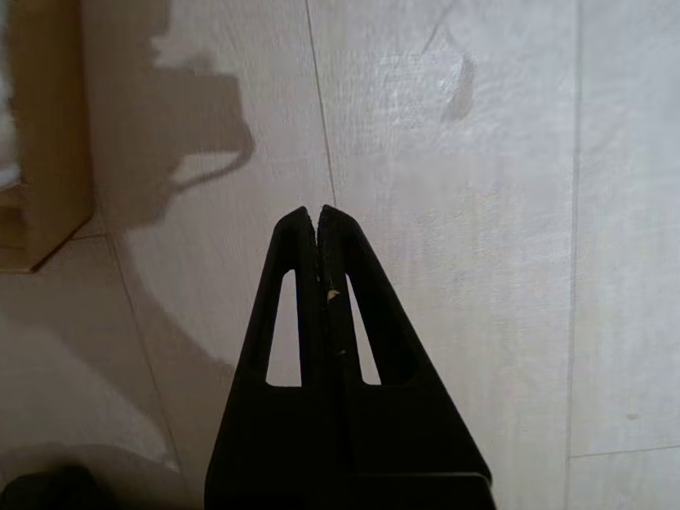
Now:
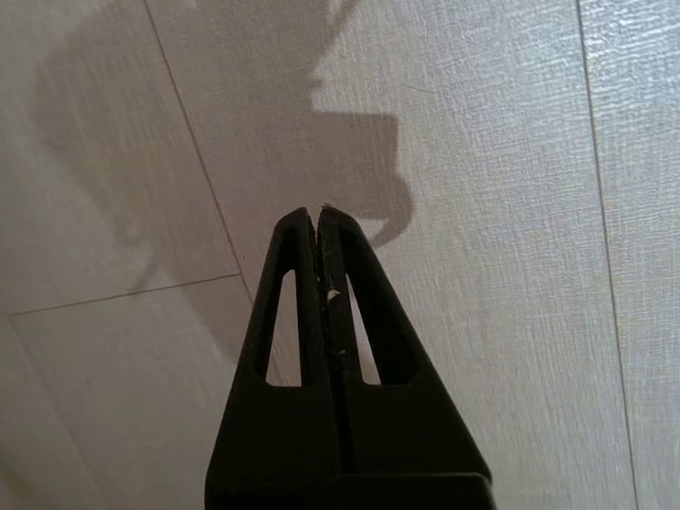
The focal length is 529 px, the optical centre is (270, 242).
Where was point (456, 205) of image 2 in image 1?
[252, 190]
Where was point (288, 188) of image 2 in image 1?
[146, 173]
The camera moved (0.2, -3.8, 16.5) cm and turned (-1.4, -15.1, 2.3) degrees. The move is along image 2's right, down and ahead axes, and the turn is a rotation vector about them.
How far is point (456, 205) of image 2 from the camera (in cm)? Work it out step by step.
In image 1: (252, 190)
Lens distortion: small
Corrected for the turn = (252, 190) rotated by (1.4, 15.1, -2.3) degrees = (391, 173)
Parallax in x = 391 - 456 = -65 px
Pixels from centre = 391 - 270 = 121 px
Depth = (focal length * move right - pixels from centre * move ahead) / parallax = (529 * 0.2 - 121 * 16.5) / (-65) = (105.8 - 1996.5) / (-65) = -1890.7 / (-65) = 29.1 cm
